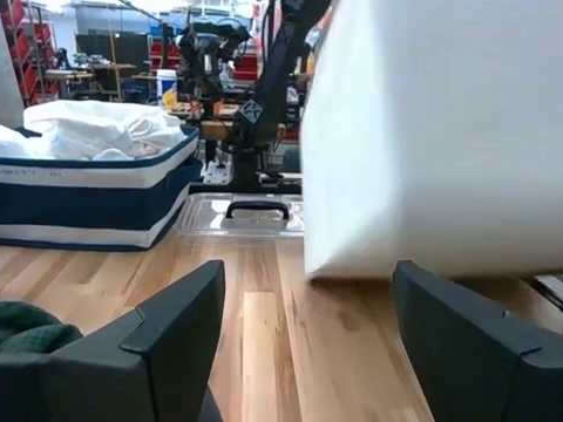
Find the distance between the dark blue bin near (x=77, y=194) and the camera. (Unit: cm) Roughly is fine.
46 cm
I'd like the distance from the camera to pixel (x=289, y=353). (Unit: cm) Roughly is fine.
33 cm
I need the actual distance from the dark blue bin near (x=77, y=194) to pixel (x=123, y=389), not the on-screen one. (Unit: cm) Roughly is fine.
47 cm
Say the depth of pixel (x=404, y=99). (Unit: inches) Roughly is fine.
9 in
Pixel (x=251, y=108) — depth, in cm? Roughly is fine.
67 cm
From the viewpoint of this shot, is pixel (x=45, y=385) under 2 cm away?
no
